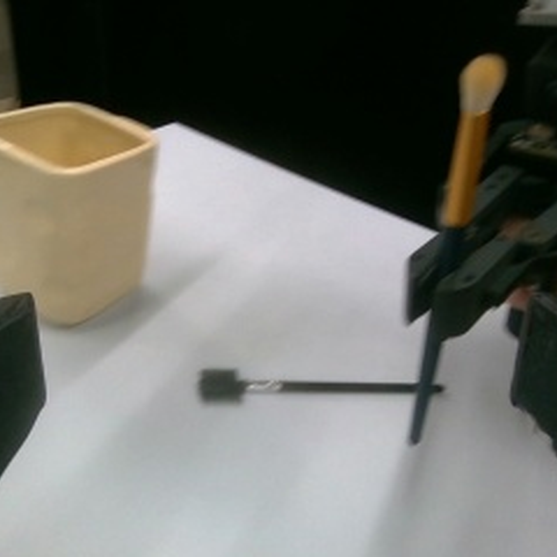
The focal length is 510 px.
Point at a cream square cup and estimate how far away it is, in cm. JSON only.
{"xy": [66, 140], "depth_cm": 33.1}
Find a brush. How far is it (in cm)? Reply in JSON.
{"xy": [483, 75], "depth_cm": 13.4}
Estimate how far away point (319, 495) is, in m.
0.254
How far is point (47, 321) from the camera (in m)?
0.318
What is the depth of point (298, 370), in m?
0.324
